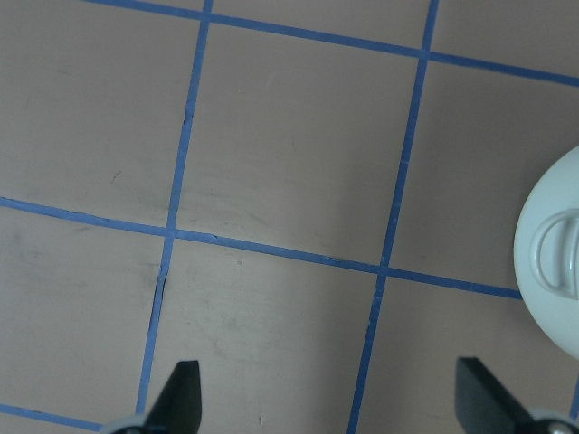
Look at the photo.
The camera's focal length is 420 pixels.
Query: Relative to the loop handle at pixel (554, 258), how far back does the point at (57, 390) sit?
(A) 0.134 m
(B) 0.080 m
(C) 0.225 m
(D) 0.048 m
Result: (A) 0.134 m
Query: Please give distance of the point at (57, 390) from the loop handle at pixel (554, 258).
(A) 0.303 m
(B) 0.530 m
Result: (B) 0.530 m
Query: What's the depth to the point at (355, 218)?
(A) 0.261 m
(B) 0.459 m
Result: (B) 0.459 m
Query: How far from the camera would you say the point at (65, 99) is?
(A) 0.044 m
(B) 0.211 m
(C) 0.462 m
(D) 0.097 m
Result: (C) 0.462 m
Query: depth of the point at (138, 35)
(A) 0.456 m
(B) 0.972 m
(C) 0.214 m
Result: (A) 0.456 m
